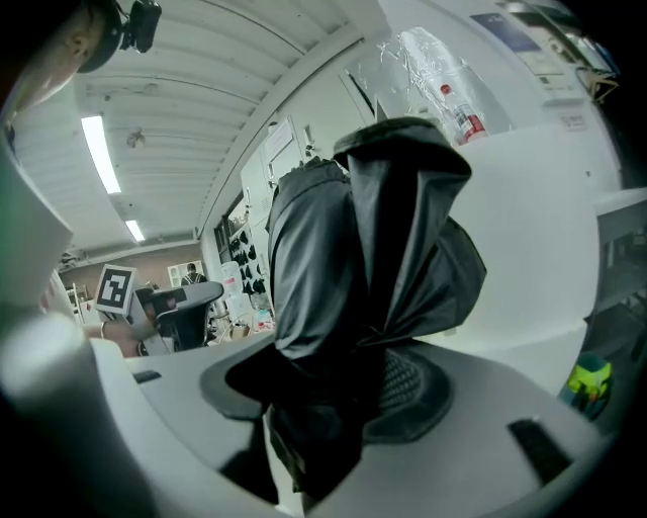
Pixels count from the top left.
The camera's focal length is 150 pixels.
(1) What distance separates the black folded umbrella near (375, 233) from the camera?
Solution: ~0.07 metres
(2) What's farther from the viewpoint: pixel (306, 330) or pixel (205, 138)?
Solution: pixel (205, 138)
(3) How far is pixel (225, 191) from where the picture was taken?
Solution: ~2.38 metres
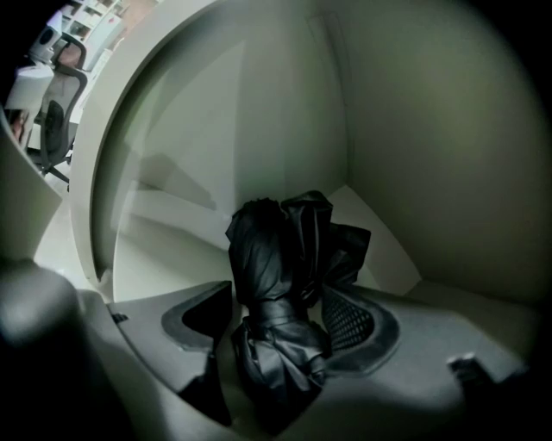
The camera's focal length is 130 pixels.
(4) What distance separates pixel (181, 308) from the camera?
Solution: ~0.05 metres
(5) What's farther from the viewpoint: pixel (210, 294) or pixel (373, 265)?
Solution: pixel (373, 265)
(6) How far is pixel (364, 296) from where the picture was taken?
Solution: ~0.05 metres
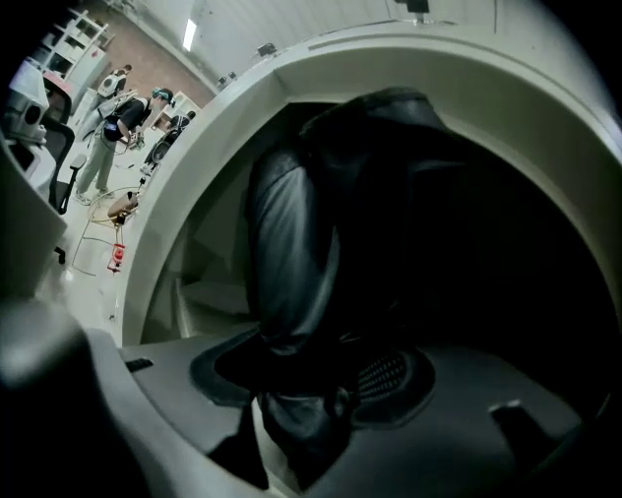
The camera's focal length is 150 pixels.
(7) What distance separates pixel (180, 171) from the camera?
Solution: ~0.07 metres
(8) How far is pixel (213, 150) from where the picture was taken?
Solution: ~0.09 metres
